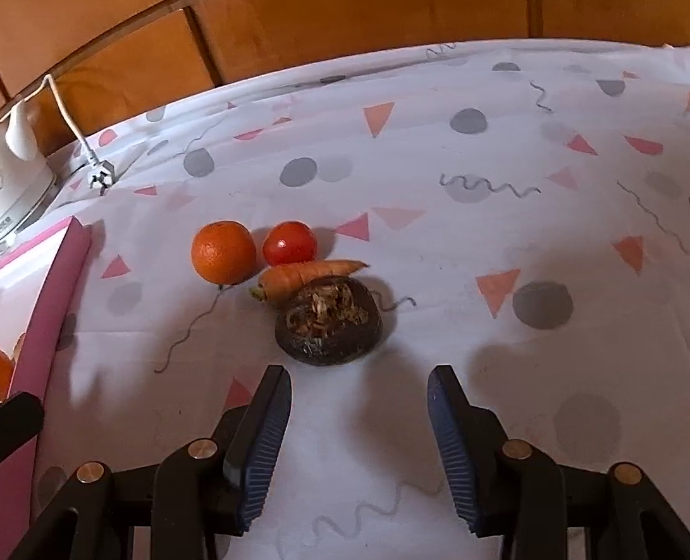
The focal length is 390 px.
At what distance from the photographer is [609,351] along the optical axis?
0.141m

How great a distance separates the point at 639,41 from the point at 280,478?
1.836 feet

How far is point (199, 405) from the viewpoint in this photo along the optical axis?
172 mm

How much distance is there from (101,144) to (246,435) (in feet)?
1.656

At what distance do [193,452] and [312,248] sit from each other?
0.148 metres

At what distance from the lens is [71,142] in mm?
453

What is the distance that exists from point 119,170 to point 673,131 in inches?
22.68

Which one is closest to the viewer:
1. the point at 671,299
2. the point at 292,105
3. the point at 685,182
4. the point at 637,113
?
the point at 671,299

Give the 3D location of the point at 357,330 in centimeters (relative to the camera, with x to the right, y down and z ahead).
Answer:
(0.5, 2.1, 16.5)

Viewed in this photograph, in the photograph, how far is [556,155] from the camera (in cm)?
23.6

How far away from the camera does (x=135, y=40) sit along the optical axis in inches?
14.31

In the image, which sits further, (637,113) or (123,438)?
(637,113)

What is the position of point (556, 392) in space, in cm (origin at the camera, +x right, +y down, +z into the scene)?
(8.6, 4.7, 13.8)

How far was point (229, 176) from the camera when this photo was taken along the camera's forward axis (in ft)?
1.002

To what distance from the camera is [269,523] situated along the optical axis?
0.128 m

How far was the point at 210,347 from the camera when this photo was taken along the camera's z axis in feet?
0.637

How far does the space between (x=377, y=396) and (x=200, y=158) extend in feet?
0.851

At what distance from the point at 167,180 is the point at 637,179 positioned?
38.4 centimetres

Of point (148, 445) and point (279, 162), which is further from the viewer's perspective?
point (279, 162)

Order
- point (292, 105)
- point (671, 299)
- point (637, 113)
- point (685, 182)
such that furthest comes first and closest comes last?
point (292, 105) → point (637, 113) → point (685, 182) → point (671, 299)

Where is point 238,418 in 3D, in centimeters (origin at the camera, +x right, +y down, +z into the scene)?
(-2.7, 3.5, 9.0)

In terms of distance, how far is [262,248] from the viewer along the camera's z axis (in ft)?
0.716

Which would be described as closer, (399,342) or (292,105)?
(399,342)
